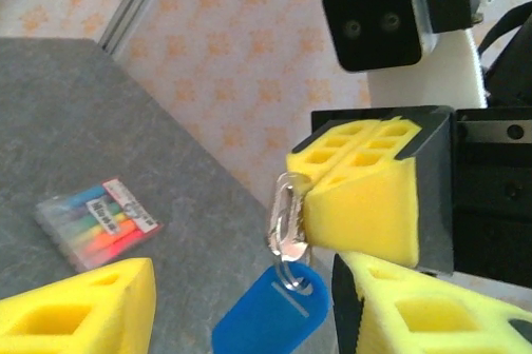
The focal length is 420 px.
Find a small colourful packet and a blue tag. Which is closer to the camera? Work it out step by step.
Small colourful packet: pixel (94, 224), depth: about 47.7 cm
Blue tag: pixel (272, 317), depth: about 11.0 cm
Compare the depths: 11.0 < 47.7
Answer: blue tag
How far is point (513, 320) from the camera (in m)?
0.062
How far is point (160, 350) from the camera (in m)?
0.429
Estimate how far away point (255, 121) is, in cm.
82.5
